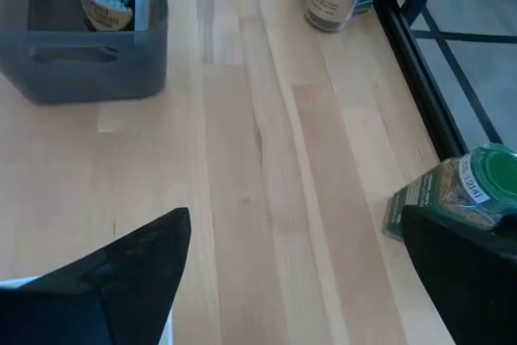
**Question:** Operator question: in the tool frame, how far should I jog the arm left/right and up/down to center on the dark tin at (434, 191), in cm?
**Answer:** 11.2 cm right and 3.5 cm down

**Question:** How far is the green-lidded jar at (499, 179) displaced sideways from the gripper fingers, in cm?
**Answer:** 13.4 cm right

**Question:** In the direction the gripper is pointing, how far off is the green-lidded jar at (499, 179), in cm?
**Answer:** 8.0 cm

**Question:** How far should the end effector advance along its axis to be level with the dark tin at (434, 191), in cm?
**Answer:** 10.9 cm

